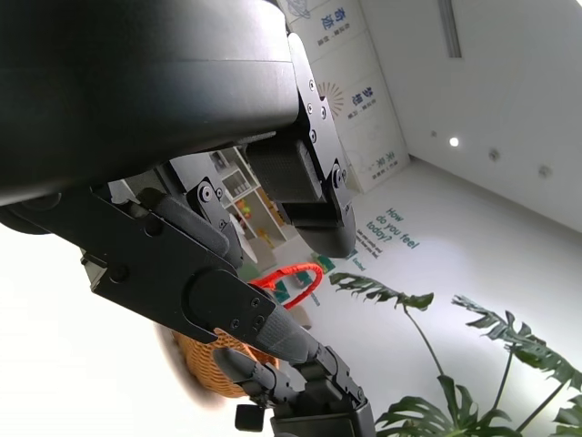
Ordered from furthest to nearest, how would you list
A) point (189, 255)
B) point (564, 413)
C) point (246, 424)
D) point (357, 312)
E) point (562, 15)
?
point (357, 312), point (562, 15), point (564, 413), point (246, 424), point (189, 255)

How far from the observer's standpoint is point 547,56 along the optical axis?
2.155 m

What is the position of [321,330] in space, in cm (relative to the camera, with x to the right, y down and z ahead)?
(22.8, 99.9, 323.0)

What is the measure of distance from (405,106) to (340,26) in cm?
104.8

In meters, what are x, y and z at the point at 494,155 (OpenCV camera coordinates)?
(1.693, -0.541, 3.056)

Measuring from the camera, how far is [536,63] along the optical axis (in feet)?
7.361

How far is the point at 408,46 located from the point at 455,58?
558 mm

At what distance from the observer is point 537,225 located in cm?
292.7

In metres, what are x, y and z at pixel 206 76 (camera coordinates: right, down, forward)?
(-0.017, -0.027, 0.068)

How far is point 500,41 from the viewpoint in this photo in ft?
7.839

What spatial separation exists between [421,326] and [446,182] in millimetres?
1685

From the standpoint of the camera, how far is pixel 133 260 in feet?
0.281

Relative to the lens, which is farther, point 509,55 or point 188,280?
point 509,55

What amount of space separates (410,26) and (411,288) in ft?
7.376

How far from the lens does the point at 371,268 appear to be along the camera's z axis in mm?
3467

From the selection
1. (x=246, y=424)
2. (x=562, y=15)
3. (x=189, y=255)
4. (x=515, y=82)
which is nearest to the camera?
(x=189, y=255)

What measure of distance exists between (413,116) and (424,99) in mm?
331

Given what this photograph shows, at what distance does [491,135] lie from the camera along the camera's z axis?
2.954 m

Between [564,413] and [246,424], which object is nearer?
[246,424]

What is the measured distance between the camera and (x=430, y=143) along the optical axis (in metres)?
3.822

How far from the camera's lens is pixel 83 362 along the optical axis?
30.9cm

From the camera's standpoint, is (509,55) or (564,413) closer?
(564,413)

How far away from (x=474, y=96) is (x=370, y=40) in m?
1.357
